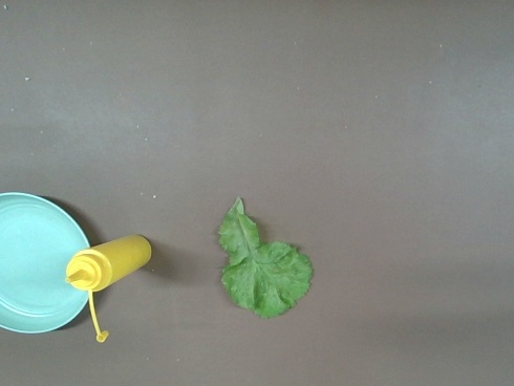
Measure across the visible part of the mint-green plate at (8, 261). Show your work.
True size: about 19.6 cm
Opposite edges: (14, 330), (22, 193)
Size in pixels = sqrt((22 - 14)^2 + (330 - 193)^2) = 137 px
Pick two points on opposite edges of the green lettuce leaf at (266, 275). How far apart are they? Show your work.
True size: about 14.6 cm
Opposite edges: (218, 234), (297, 301)
Size in pixels = sqrt((297 - 218)^2 + (301 - 234)^2) = 104 px
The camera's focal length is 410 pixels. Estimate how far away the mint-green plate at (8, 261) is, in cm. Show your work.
Distance = focal length * true size / size in pixels = 410 * 19.6 / 137 = 58.7 cm
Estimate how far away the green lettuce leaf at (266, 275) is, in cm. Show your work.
Distance = focal length * true size / size in pixels = 410 * 14.6 / 104 = 57.6 cm
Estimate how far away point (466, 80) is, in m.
0.528
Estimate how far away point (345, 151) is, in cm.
54.7
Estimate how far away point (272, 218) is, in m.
0.565
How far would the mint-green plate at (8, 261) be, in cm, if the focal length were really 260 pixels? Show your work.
Distance = focal length * true size / size in pixels = 260 * 19.6 / 137 = 37.2 cm
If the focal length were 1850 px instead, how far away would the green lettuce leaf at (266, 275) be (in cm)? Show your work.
Distance = focal length * true size / size in pixels = 1850 * 14.6 / 104 = 259.7 cm
